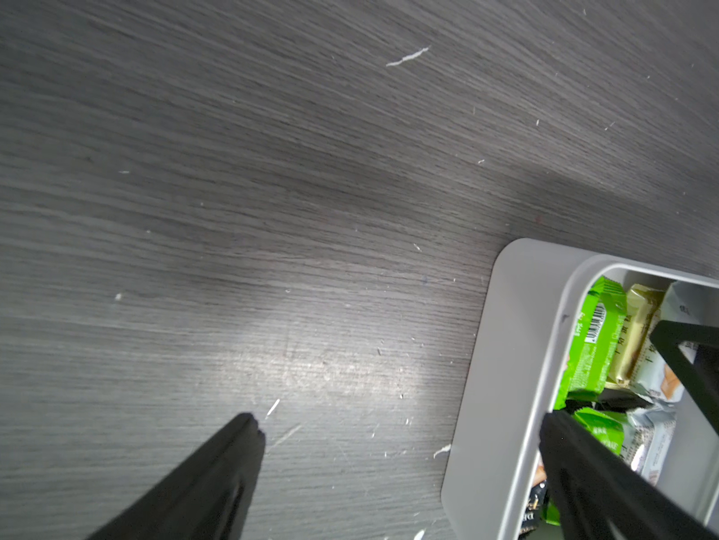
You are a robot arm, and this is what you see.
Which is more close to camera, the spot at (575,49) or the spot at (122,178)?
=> the spot at (122,178)
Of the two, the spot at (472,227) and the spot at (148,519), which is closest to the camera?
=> the spot at (148,519)
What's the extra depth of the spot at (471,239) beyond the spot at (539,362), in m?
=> 0.036 m
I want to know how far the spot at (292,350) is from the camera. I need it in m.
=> 0.154 m
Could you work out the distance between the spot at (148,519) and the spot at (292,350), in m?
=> 0.087 m
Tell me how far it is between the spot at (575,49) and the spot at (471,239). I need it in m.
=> 0.119 m
